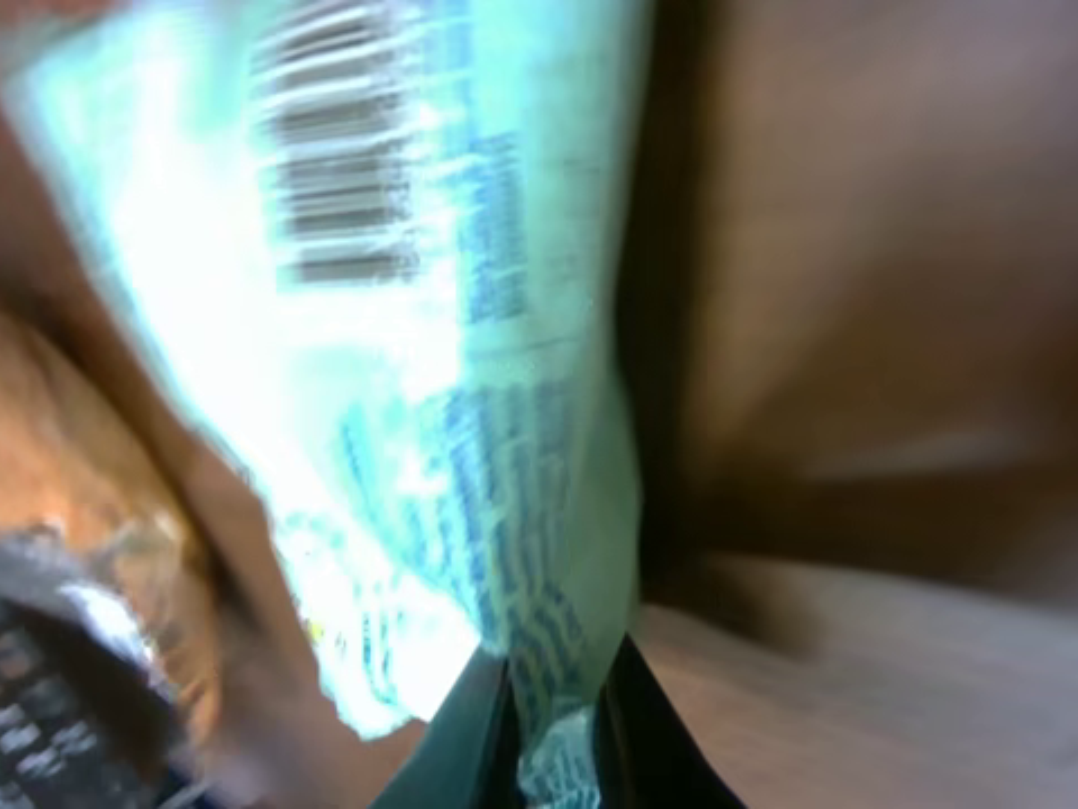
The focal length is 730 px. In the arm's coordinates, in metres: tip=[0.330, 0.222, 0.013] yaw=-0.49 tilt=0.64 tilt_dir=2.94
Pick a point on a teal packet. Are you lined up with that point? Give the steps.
Teal packet: at (335, 167)
Going straight down, the gripper lands at: (647, 560)
Offset right in the picture ≈ -0.042 m
Offset up in the picture ≈ 0.055 m
Picture right, in the arm's axes = (cos(yaw), sin(yaw)) = (cos(-0.49), sin(-0.49)) = (0.882, -0.471)
Picture up, in the arm's axes = (-sin(yaw), cos(yaw)) = (0.471, 0.882)
Move = offset right × picture right + offset up × picture up = -0.042 × (0.882, -0.471) + 0.055 × (0.471, 0.882) = (-0.011, 0.068) m
Target = tip + move = (0.330, 0.222) + (-0.011, 0.068) = (0.319, 0.290) m
Distance to move = √((-0.011)² + 0.068²) = 0.069 m
Lined up (within 0.02 m)? 0.069 ≥ 0.02, so no
